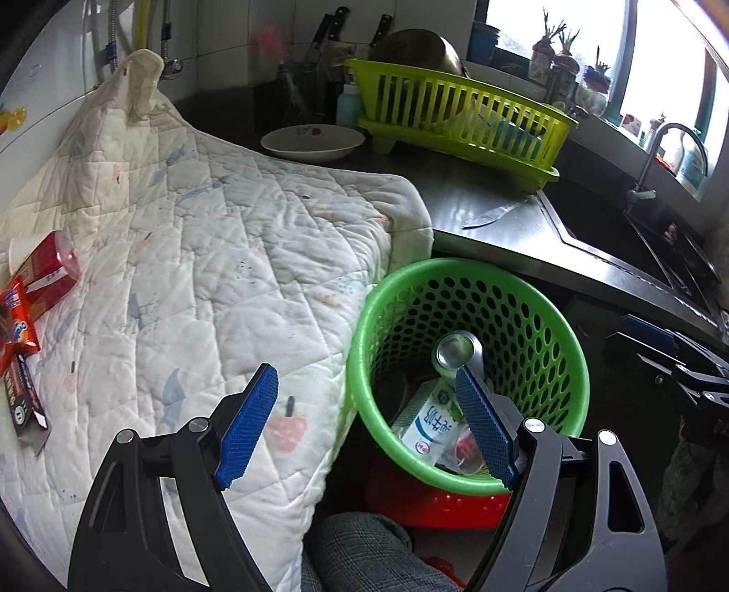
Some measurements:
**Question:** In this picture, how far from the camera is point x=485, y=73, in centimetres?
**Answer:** 51.7 centimetres.

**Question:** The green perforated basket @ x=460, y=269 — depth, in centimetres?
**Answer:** 33.6 centimetres, roughly.

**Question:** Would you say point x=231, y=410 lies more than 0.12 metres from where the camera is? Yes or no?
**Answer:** No.

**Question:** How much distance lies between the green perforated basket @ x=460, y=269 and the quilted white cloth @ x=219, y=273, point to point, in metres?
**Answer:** Approximately 0.273 metres.

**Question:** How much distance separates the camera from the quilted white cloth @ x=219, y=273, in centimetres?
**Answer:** 22.9 centimetres.

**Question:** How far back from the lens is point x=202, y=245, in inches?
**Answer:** Looks like 10.0 inches.

